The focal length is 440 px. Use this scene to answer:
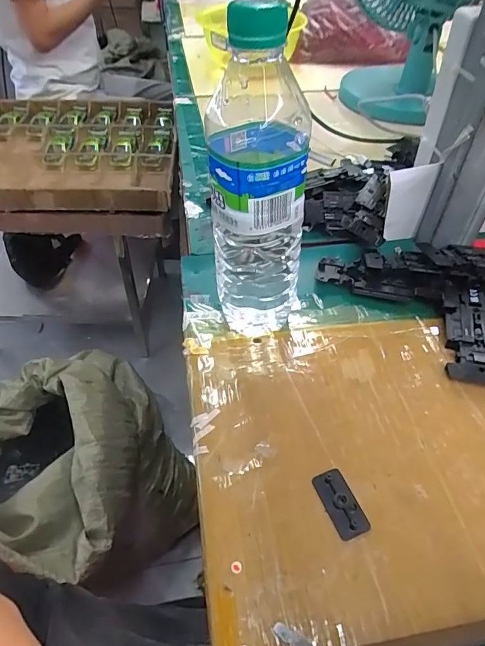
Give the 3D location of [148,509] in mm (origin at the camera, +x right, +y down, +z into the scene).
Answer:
(-183, 365, 859)

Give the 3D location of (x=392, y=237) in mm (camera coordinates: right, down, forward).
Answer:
(157, -90, 456)

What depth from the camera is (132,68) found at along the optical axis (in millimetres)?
1545

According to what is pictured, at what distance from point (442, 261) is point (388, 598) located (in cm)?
27.3

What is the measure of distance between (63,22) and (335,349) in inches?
46.54

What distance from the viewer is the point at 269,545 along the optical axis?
259mm

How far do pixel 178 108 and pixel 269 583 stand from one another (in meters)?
0.645

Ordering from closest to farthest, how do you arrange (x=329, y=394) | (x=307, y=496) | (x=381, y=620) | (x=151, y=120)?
(x=381, y=620) → (x=307, y=496) → (x=329, y=394) → (x=151, y=120)

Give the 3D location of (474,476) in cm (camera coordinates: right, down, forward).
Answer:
(15.2, 10.1, 28.8)

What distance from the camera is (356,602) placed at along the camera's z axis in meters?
0.238

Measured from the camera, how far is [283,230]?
0.297m

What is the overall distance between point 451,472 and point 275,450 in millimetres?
116

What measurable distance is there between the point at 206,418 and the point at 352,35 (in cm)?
79.6

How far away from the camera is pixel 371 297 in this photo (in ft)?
1.313

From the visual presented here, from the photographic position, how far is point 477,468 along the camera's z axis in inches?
11.49

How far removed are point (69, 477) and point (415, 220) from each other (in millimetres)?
664

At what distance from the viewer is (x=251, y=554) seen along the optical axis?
10.04 inches

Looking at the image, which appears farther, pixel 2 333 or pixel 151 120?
pixel 2 333

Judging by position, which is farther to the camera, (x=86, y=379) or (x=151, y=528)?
(x=151, y=528)

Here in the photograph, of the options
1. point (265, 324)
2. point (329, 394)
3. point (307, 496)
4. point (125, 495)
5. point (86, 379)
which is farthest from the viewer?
point (86, 379)

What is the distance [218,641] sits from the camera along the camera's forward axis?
0.228 metres

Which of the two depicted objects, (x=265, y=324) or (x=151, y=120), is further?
(x=151, y=120)

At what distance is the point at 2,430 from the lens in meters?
0.783
